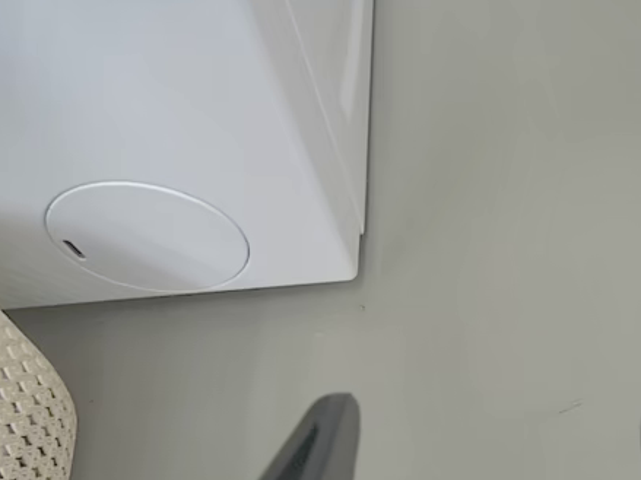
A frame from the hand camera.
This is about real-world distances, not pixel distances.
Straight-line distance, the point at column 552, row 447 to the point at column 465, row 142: 0.232 m.
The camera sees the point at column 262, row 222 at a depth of 0.407 m.
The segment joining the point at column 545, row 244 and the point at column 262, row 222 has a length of 0.179 m.
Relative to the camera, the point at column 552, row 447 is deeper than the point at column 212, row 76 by 0.052 m.
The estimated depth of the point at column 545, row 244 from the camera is 0.451 m.
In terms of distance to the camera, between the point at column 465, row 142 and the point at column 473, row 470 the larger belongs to the point at column 465, row 142.
